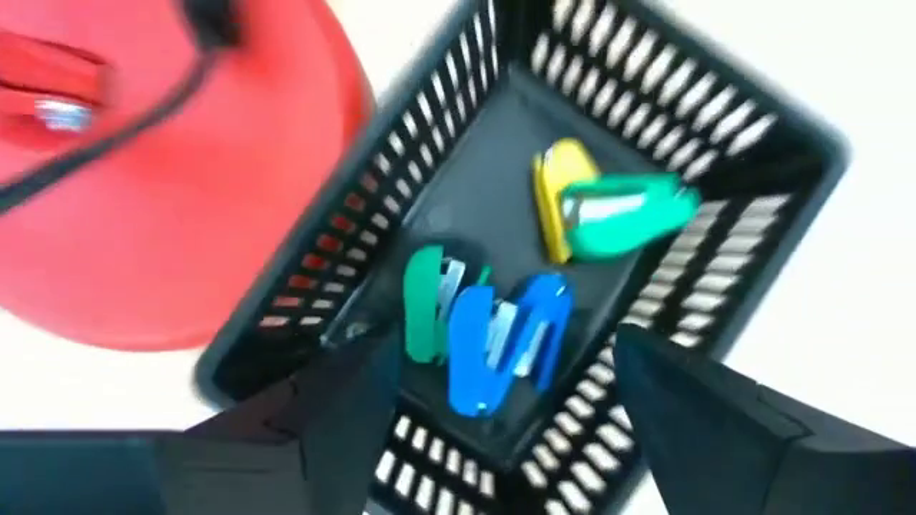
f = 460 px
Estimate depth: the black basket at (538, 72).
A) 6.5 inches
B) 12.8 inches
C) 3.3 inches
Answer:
A)
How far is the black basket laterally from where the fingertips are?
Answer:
right 0.7 inches
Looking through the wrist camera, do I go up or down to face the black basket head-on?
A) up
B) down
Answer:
A)
